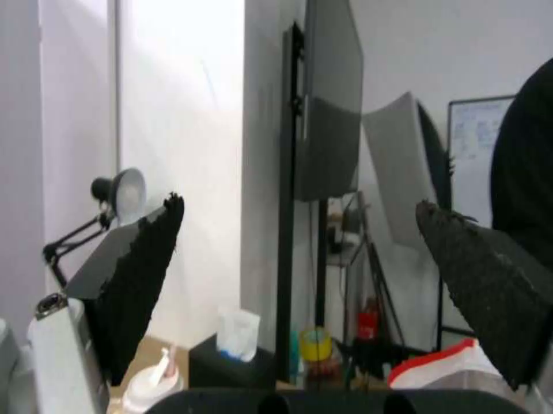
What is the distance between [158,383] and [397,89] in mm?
3061

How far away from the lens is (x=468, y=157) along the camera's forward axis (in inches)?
94.19

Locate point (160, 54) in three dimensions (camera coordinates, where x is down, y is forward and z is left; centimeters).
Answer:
(-39.5, 96.3, 40.3)

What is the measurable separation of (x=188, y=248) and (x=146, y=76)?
487mm

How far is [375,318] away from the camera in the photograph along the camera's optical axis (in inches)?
106.37

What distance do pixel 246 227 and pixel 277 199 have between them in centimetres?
21.3

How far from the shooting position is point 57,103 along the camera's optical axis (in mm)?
1139

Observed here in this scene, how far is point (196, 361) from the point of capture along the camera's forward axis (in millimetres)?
721

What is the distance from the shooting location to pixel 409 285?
3.000 m

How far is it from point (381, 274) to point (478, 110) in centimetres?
133.2

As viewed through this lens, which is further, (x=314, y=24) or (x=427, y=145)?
(x=427, y=145)

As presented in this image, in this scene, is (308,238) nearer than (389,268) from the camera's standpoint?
Yes

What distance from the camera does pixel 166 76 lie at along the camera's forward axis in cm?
95.7

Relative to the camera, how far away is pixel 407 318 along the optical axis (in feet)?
9.902

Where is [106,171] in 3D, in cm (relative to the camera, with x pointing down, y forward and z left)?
(-10.0, 105.1, 64.3)

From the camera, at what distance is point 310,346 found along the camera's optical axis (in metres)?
1.030

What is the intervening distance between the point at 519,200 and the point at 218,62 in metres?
1.009

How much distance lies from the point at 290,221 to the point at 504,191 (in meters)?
0.720

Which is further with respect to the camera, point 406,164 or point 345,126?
point 406,164

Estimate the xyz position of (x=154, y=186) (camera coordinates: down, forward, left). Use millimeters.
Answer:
(-54, 996, 437)

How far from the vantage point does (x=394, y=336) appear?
9.651 feet

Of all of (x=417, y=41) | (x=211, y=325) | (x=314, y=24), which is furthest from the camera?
(x=417, y=41)

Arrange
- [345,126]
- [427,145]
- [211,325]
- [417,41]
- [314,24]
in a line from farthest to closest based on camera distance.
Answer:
[417,41], [427,145], [345,126], [211,325], [314,24]
